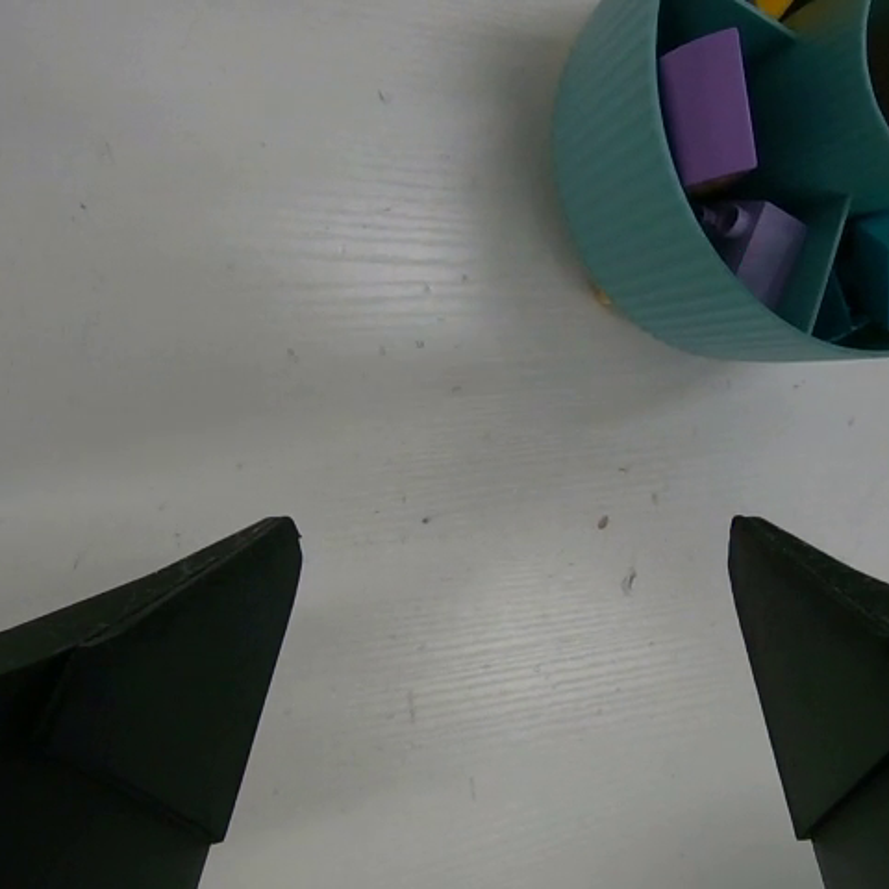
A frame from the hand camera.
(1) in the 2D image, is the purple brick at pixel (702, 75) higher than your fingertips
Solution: yes
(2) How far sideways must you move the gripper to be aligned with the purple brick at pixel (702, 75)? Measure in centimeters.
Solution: 4.6 cm to the right
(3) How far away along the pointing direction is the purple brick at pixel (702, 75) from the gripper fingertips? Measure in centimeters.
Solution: 9.7 cm
